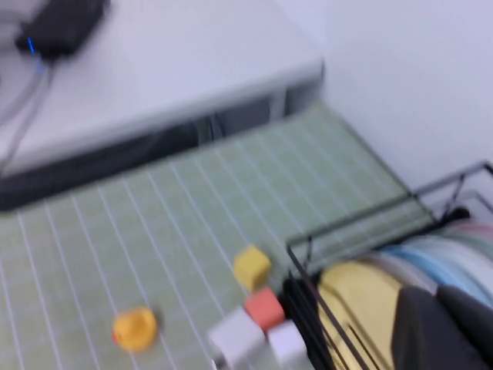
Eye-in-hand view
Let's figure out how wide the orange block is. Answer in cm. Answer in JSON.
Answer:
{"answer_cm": 3.6}
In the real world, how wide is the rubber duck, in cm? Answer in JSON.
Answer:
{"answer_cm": 5.2}
